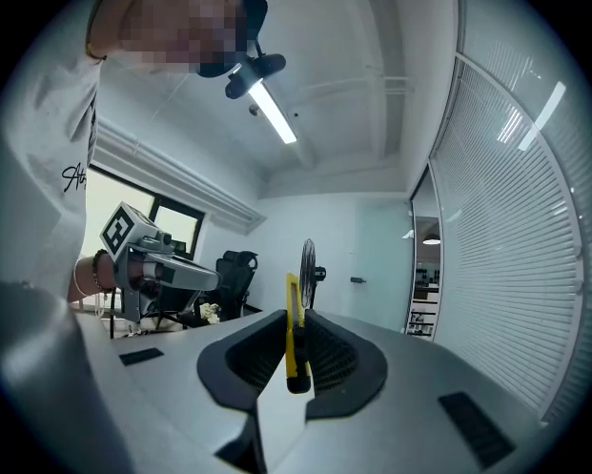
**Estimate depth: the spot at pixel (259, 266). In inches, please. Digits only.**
114.6

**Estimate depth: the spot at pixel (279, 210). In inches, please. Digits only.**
119.9

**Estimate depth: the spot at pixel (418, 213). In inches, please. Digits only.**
70.9

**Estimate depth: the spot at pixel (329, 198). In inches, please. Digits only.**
102.5

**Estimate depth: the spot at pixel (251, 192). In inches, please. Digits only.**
126.2

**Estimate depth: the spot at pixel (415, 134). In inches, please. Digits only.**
53.3

